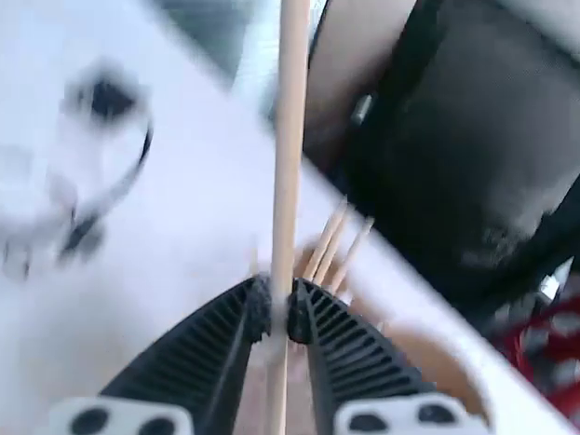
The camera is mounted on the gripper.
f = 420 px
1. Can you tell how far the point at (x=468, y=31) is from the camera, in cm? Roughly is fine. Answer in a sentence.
Relative to the camera, the point at (x=468, y=31) sits at a depth of 71 cm.
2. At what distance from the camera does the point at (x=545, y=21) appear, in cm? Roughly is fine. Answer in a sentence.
The camera sees the point at (x=545, y=21) at a depth of 67 cm.
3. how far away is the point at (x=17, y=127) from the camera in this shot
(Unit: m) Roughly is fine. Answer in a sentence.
From where the picture was taken, the point at (x=17, y=127) is about 0.45 m away.
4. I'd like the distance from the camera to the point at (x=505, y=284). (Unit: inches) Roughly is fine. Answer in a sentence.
From where the picture was taken, the point at (x=505, y=284) is about 31 in away.
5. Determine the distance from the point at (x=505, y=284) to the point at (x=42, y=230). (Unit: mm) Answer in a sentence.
The vector from the point at (x=505, y=284) to the point at (x=42, y=230) has a length of 763 mm.
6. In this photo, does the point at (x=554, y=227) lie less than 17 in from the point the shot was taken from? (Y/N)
N.
